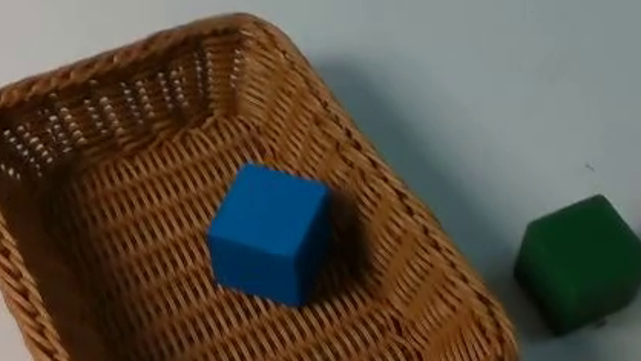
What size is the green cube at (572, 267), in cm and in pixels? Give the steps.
Physical span ≈ 6.5 cm
Opposite edges: (531, 295), (631, 229)
Apparent span = √((631 − 531)² + (295 − 229)²) = 120 px
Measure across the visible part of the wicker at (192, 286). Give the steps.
Physical span ≈ 19.5 cm
Opposite edges: (36, 360), (404, 187)
Apparent span = √((404 − 36)² + (360 − 187)²) = 407 px
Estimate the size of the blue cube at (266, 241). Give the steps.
Physical span ≈ 6.6 cm
Opposite edges: (251, 292), (286, 174)
Apparent span = √((286 − 251)² + (292 − 174)²) = 123 px
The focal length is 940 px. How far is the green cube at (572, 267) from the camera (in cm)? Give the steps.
Distance = focal length × physical span ÷ apparent span = 940 × 6.5 ÷ 120 = 50.9 cm
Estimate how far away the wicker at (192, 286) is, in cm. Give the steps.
Distance = focal length × physical span ÷ apparent span = 940 × 19.5 ÷ 407 = 45.0 cm
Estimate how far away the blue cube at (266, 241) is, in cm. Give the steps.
Distance = focal length × physical span ÷ apparent span = 940 × 6.6 ÷ 123 = 50.4 cm
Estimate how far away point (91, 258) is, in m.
0.526
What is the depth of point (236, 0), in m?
0.675
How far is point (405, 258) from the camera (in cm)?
49.0
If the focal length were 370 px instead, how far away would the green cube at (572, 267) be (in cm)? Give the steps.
Distance = focal length × physical span ÷ apparent span = 370 × 6.5 ÷ 120 = 20.0 cm
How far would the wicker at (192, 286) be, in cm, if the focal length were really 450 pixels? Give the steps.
Distance = focal length × physical span ÷ apparent span = 450 × 19.5 ÷ 407 = 21.6 cm
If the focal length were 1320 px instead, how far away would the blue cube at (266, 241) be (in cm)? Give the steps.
Distance = focal length × physical span ÷ apparent span = 1320 × 6.6 ÷ 123 = 70.8 cm
